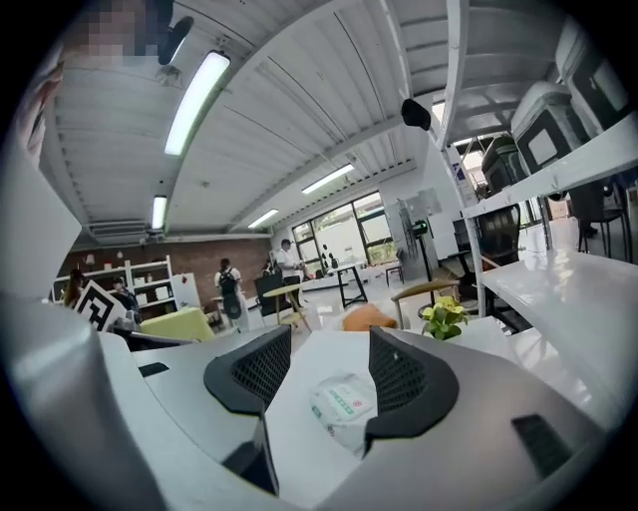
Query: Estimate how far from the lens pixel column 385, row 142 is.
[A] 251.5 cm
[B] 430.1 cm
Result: [A]
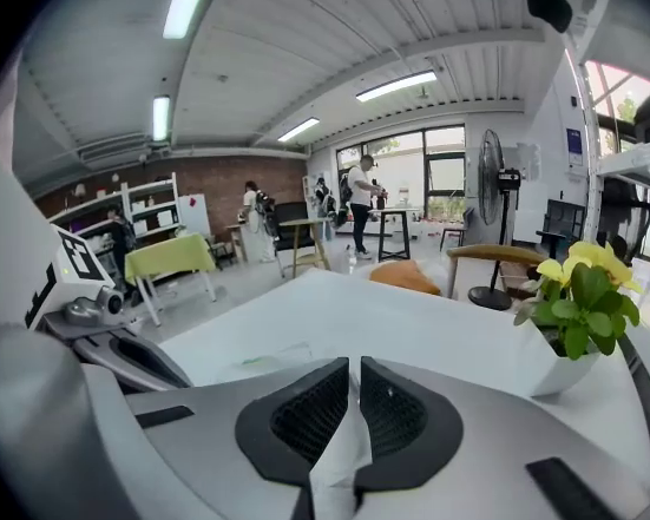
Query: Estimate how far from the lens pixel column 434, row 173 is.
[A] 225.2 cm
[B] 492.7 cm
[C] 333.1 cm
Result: [C]
